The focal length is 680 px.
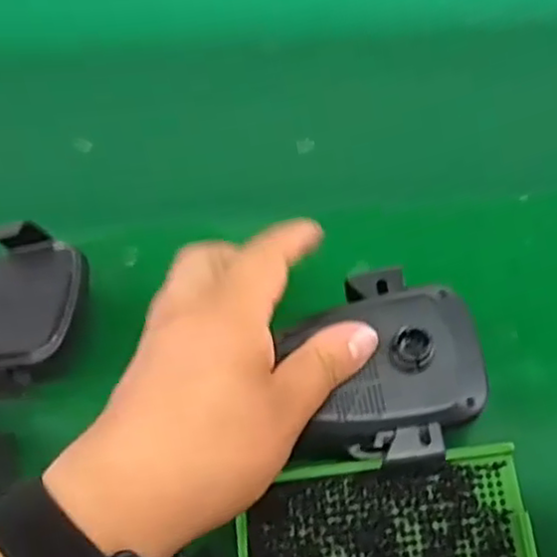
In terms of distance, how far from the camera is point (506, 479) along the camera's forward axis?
31.4cm

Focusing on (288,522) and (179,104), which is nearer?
(288,522)

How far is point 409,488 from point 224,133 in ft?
1.406

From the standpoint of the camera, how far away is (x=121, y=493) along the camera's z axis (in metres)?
0.230

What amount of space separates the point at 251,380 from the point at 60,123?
1.396 ft

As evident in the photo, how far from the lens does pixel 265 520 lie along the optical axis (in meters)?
0.321

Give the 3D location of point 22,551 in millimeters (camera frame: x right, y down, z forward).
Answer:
(-81, 89, 222)

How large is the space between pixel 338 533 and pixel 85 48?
47.3cm

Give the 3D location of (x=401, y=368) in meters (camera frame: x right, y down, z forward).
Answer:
(0.056, 0.041, 0.298)

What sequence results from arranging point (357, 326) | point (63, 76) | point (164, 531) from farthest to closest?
point (63, 76) → point (357, 326) → point (164, 531)

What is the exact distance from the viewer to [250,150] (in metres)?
0.668

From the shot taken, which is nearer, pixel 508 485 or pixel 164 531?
pixel 164 531

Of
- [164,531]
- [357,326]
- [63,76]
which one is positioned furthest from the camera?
[63,76]

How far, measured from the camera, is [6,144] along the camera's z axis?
59.0 cm

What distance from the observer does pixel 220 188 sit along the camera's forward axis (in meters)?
0.666

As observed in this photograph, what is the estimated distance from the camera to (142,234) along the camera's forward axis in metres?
0.641

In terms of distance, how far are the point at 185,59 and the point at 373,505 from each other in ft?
1.520

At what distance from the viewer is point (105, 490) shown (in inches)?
9.11

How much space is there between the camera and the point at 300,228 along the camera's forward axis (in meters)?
0.323

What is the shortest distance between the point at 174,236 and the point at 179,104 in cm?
11.5

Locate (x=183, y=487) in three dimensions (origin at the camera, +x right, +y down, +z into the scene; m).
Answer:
(-0.032, 0.073, 0.232)

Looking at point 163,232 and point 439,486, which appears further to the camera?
point 163,232

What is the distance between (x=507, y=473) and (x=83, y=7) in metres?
0.512
